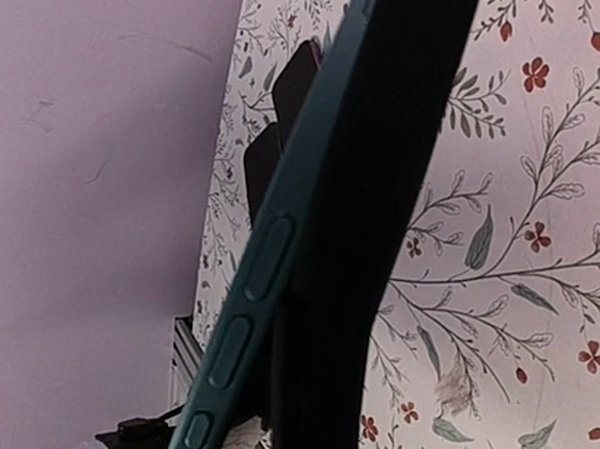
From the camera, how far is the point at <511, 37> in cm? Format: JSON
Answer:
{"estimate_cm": 22.8}
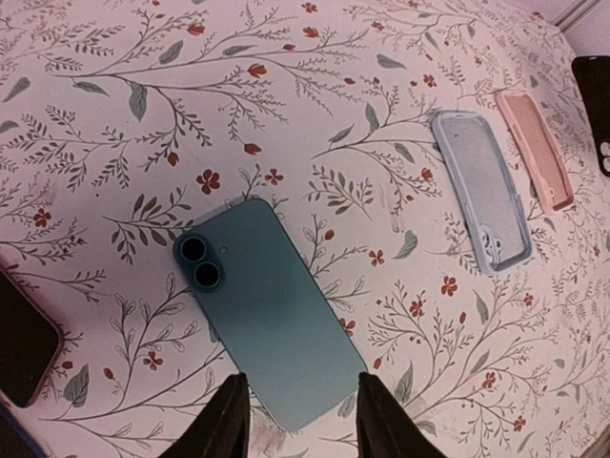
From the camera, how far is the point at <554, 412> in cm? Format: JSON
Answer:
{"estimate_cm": 23.4}
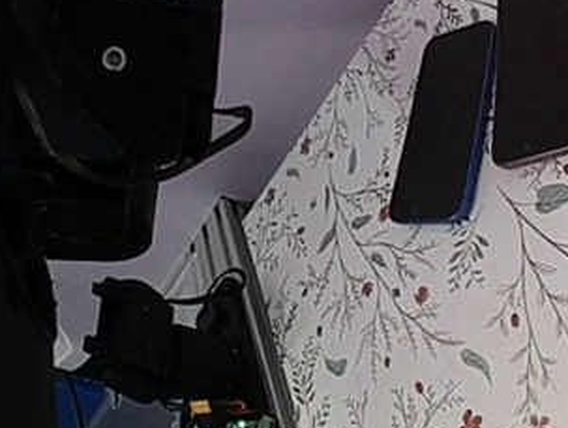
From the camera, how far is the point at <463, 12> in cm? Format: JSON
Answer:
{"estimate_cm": 45.4}
